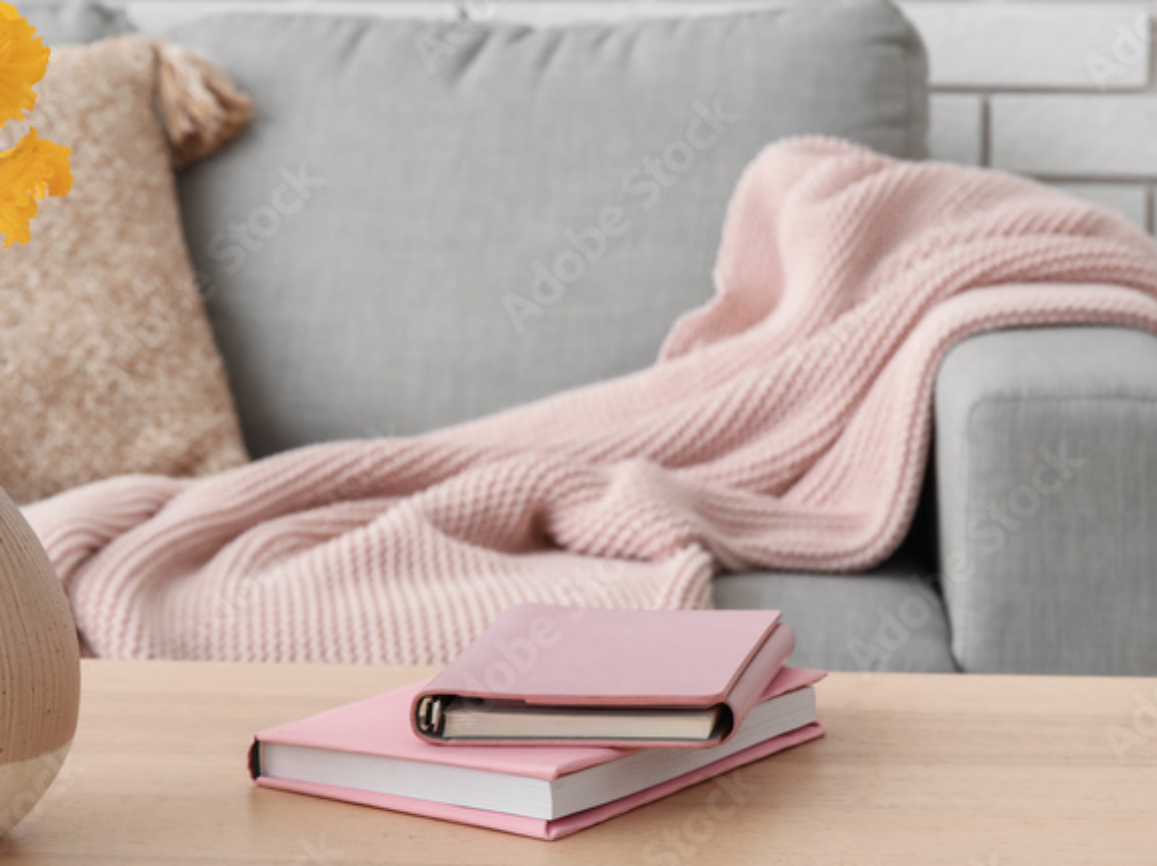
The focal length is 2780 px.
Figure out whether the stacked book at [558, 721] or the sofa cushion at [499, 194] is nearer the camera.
stacked book
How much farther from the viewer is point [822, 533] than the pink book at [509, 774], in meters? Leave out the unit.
0.60
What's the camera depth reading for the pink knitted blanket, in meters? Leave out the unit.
1.85
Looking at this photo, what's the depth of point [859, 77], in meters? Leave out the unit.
2.01
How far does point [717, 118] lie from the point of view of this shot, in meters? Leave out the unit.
2.01
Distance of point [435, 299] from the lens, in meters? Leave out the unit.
2.00
